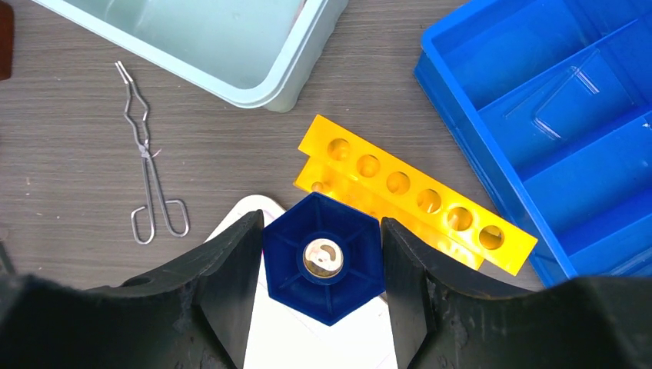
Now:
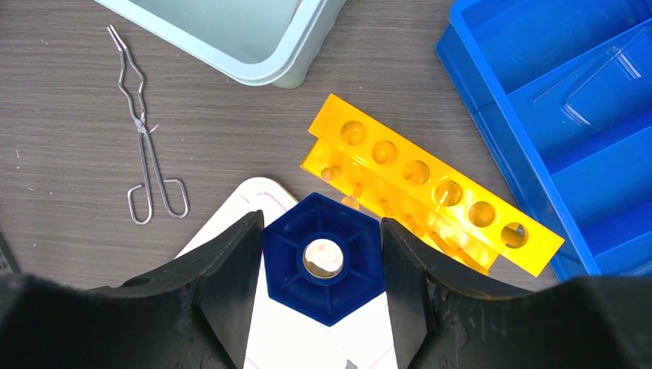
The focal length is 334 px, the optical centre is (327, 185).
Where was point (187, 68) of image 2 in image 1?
[188, 97]
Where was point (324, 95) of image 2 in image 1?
[313, 117]
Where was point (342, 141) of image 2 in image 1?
[330, 157]
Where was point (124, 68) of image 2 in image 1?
[130, 98]
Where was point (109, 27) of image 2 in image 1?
[117, 63]
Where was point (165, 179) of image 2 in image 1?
[167, 200]
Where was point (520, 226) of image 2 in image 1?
[496, 229]
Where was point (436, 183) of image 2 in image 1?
[416, 192]
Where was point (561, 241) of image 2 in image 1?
[535, 241]
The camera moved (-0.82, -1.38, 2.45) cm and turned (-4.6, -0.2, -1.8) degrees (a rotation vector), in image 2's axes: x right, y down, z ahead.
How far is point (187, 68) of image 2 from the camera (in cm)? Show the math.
In image 1: (188, 97)
Lens distortion: small
Without the rotation = (188, 97) rotated by (4.6, 0.2, 1.8) degrees = (189, 63)
Shift in y = 63 - 68 = -5 px, too small to triangulate
Estimated depth ≈ 39.3 cm
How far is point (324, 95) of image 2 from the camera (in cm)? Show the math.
In image 1: (313, 117)
Lens distortion: small
Without the rotation = (313, 117) rotated by (4.6, 0.2, 1.8) degrees = (317, 88)
Shift in x = 317 - 324 = -7 px, too small to triangulate
Estimated depth ≈ 37.7 cm
